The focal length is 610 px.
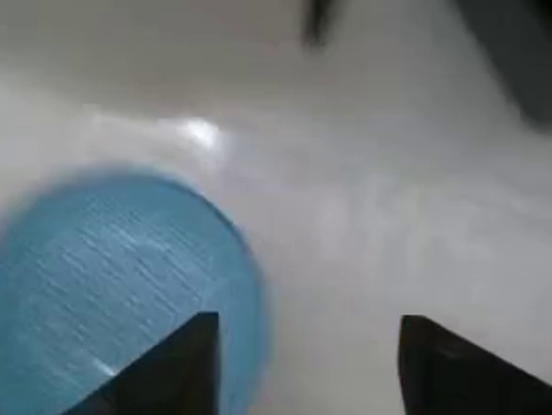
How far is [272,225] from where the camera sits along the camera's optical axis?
12.68 inches

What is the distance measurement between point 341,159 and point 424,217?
56 millimetres

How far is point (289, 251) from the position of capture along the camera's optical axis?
323 millimetres

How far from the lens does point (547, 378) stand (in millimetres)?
343

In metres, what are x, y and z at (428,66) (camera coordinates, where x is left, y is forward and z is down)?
(-0.083, 0.342, -0.077)

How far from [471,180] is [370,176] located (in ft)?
0.19

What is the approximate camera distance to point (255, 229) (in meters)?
0.32

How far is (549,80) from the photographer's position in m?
0.30

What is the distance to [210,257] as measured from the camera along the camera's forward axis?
0.27 m

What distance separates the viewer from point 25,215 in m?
0.26

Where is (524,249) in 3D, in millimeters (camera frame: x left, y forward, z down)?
(-139, 345, 24)

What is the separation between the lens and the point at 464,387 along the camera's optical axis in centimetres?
7.9

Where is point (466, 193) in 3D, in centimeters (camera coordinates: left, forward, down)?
(-10.4, 34.0, -0.7)

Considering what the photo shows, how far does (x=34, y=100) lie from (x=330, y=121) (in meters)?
0.15

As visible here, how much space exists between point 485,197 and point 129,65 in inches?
8.08

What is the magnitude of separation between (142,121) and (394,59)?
5.54 inches

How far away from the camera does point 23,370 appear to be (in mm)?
254

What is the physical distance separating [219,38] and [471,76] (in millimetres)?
141
